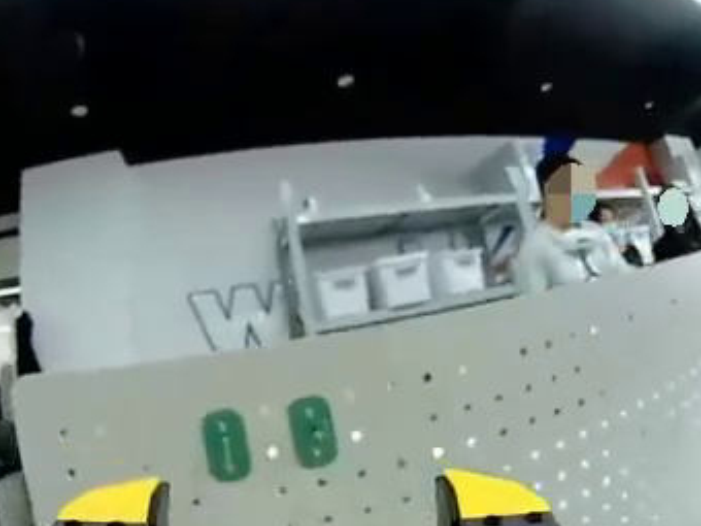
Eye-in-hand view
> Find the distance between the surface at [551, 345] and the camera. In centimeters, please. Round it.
30
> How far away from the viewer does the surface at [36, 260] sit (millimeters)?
2269
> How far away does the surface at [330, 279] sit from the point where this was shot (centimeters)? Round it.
223
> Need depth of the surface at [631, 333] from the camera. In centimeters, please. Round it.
32
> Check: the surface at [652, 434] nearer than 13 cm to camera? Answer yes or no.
no
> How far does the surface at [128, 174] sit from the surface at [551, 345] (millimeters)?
2972
